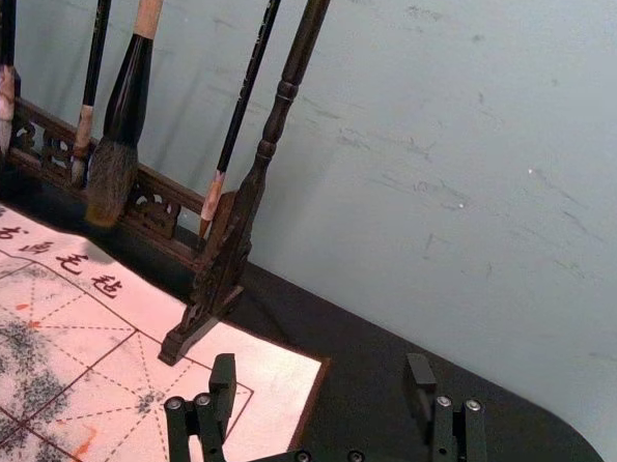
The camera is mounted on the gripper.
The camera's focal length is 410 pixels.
the spot at pixel [102, 409] distance from viewpoint (meters):
0.242
depth reading for the spot at pixel [508, 202] (meters):
0.362
the spot at pixel [458, 198] rearward offset from the spot at pixel [230, 362] (meters):
0.217
